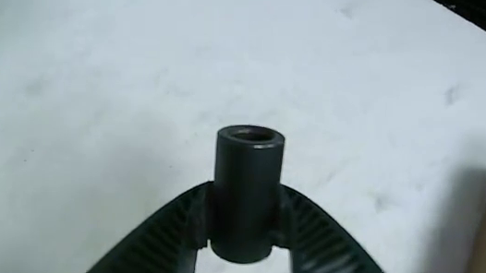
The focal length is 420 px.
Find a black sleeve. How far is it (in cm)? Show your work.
Position in the image: (247, 190)
Opposite edges: (239, 263), (252, 125)
Size in pixels = √((252 − 239)² + (263 − 125)²) = 139 px
True size ≈ 4.2 cm
Distance = focal length × true size ÷ size in pixels = 420 × 4.2 ÷ 139 = 12.7 cm
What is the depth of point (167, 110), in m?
0.260
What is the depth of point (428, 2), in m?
0.428
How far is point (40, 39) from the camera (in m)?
0.271
